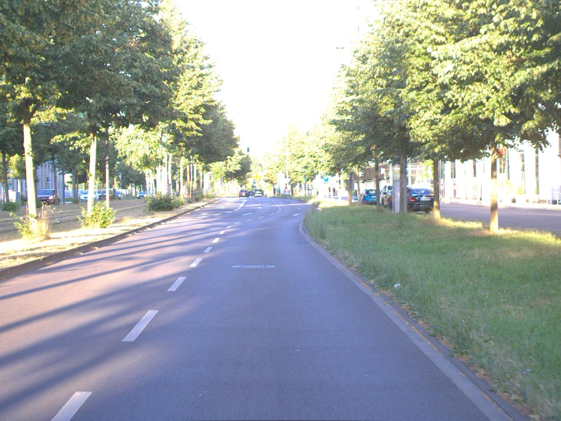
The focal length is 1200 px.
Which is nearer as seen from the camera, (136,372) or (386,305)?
(136,372)

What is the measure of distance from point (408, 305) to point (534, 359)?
570cm

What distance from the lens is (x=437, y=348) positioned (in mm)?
12120

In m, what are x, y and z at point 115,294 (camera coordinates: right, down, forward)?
(-2.51, 1.27, 18.26)

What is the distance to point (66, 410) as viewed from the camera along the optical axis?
28.3 feet

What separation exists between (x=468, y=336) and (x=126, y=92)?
2330 centimetres

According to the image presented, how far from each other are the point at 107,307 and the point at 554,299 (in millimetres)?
5873

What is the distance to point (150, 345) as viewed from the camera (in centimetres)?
1227

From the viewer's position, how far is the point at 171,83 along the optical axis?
4211 cm

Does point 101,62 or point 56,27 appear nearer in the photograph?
point 56,27

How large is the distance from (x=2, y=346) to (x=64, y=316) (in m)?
2.81

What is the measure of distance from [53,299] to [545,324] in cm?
765

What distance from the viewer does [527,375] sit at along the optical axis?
9.53m

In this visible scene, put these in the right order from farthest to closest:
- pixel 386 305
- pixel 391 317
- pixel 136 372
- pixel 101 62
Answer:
pixel 101 62 > pixel 386 305 > pixel 391 317 > pixel 136 372

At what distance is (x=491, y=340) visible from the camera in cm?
1170

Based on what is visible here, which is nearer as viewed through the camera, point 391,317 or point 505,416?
point 505,416

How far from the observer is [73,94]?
33336 millimetres

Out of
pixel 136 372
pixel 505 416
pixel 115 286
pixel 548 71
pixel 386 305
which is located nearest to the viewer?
pixel 505 416

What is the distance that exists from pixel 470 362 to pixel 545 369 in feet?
7.31

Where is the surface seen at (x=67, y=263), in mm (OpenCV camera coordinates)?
(-4571, 1131, 25726)

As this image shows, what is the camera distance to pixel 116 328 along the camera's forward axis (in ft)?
45.0

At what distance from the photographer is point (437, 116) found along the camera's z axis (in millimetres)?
30984

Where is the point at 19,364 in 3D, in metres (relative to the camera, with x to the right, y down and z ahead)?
(-2.37, 1.39, 10.88)
